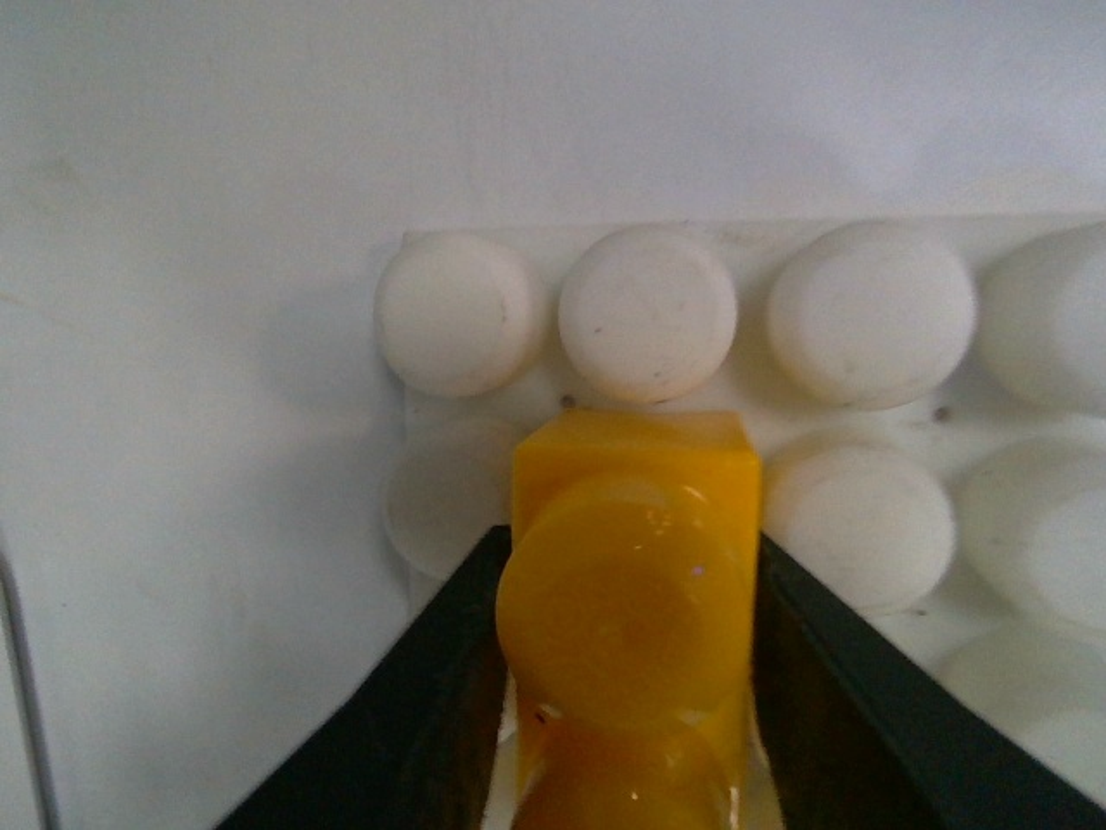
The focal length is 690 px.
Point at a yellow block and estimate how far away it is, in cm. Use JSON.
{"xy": [631, 599], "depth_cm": 7.2}
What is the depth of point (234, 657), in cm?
15.7
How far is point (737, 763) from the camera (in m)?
0.084
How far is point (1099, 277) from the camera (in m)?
0.083
